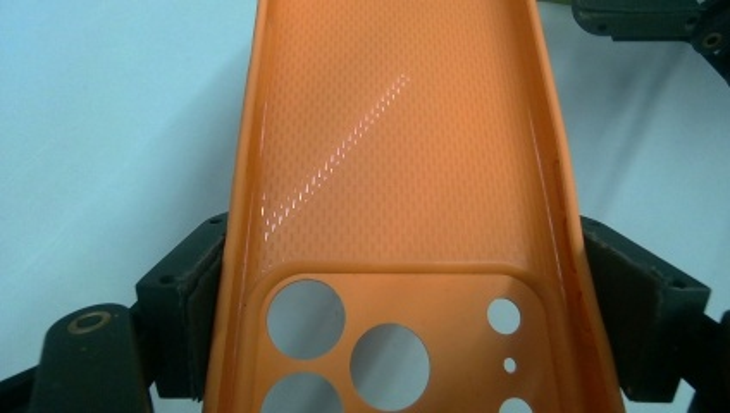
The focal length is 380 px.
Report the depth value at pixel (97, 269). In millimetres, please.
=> ~154 mm
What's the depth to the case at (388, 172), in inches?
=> ~3 in
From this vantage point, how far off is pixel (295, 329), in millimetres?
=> ~152 mm
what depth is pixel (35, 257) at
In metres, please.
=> ~0.15 m
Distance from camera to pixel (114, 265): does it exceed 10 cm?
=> yes
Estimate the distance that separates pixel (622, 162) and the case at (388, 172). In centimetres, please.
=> ~16 cm
